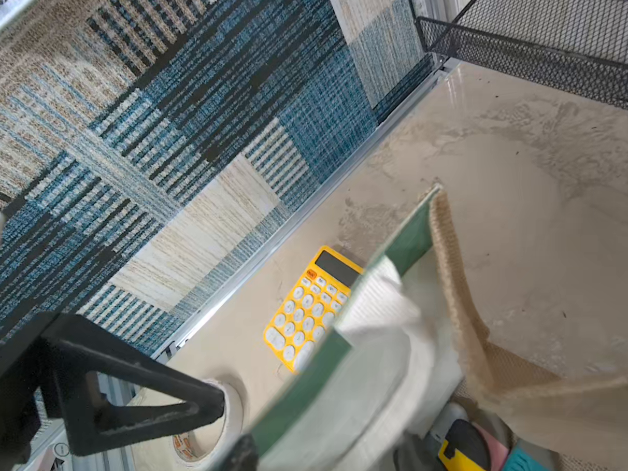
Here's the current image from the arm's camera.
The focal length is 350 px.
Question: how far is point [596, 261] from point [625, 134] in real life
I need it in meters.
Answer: 0.151 meters

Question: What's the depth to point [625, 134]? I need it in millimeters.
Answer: 368 millimeters

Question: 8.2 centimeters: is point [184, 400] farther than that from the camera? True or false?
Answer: true

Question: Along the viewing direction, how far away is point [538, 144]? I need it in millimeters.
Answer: 411 millimeters

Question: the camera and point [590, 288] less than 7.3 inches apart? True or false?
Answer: false

